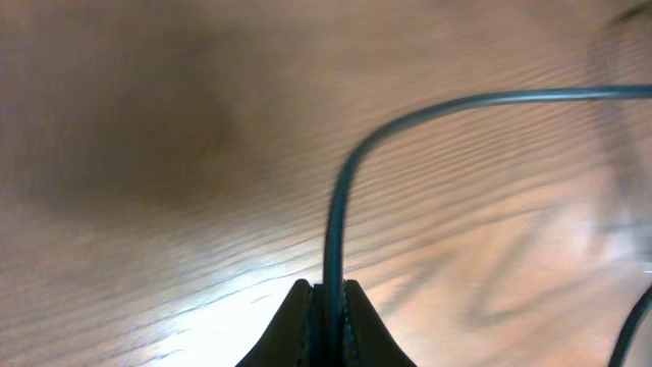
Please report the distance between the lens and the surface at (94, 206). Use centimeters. 15 cm
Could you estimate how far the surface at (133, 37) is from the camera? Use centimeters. 16 cm
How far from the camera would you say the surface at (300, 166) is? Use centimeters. 18 cm
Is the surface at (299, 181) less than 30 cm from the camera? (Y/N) Y
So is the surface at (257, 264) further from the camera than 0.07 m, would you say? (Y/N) Y
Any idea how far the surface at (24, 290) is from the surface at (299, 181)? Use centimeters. 13 cm
